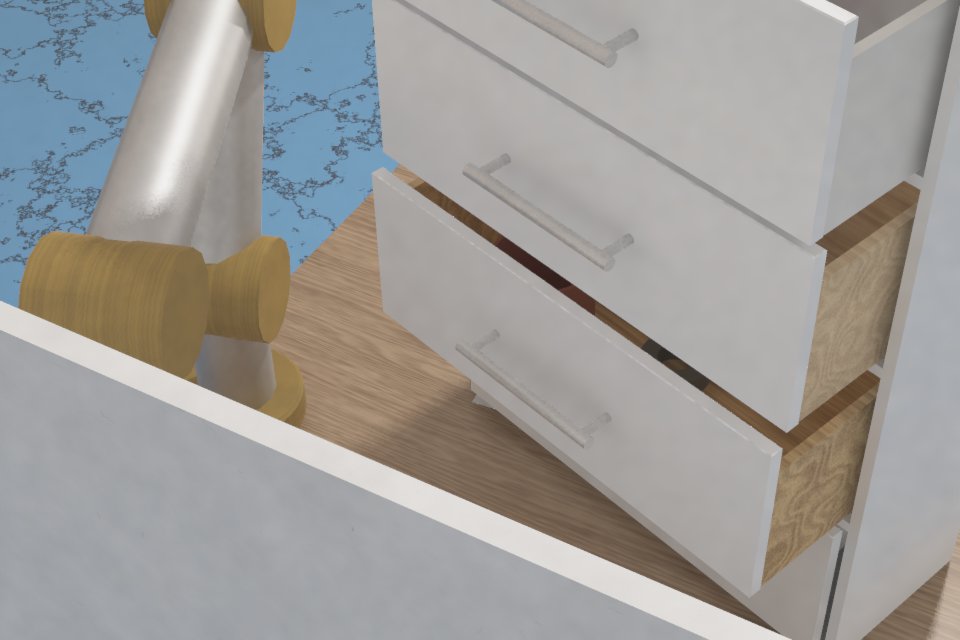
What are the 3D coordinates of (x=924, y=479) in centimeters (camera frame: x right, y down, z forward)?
(35.5, 12.7, 128.5)

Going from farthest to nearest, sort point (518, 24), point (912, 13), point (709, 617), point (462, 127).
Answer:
point (462, 127) → point (518, 24) → point (912, 13) → point (709, 617)

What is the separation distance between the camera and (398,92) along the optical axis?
1.262 m

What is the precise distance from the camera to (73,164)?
3.259m

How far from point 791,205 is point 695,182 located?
0.296ft

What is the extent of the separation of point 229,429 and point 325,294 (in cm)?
81.1

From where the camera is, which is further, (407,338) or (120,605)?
(407,338)

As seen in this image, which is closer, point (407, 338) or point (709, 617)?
point (709, 617)

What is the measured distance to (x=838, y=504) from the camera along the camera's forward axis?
4.035ft

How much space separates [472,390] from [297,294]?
248 millimetres

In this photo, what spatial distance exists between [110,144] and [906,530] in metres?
2.336

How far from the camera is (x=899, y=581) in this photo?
1.376 meters

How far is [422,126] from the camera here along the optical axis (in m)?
1.259

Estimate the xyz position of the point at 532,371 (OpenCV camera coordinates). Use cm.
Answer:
(4.2, 4.1, 128.3)

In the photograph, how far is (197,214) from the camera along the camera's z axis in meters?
1.228

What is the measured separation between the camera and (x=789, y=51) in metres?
0.903

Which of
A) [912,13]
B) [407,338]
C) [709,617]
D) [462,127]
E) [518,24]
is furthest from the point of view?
[407,338]

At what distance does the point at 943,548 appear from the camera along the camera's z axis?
4.640 feet

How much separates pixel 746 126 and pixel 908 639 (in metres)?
0.614

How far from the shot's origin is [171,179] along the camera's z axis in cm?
120.6

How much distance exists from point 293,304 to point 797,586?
2.124ft

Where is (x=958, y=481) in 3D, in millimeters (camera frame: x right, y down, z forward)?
(400, 135, 1347)
